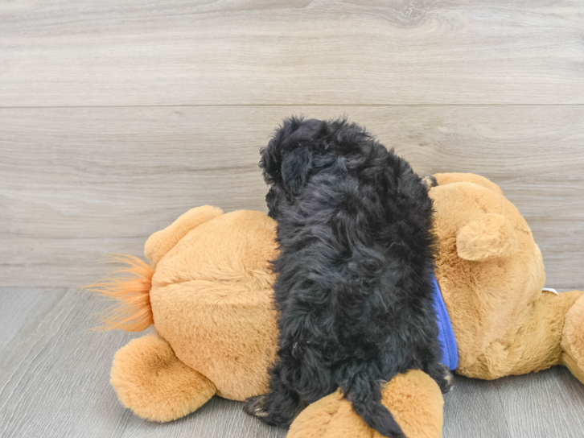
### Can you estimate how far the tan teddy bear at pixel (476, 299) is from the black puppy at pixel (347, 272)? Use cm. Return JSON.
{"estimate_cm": 13.5}

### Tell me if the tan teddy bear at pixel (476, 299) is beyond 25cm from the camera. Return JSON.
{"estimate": true}

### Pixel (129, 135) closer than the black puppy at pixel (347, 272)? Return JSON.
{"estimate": false}

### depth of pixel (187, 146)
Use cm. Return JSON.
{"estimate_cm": 75.9}

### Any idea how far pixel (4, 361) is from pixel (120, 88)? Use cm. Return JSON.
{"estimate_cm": 33.5}

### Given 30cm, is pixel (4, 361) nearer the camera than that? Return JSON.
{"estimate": false}

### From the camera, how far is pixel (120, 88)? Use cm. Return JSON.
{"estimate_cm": 74.0}

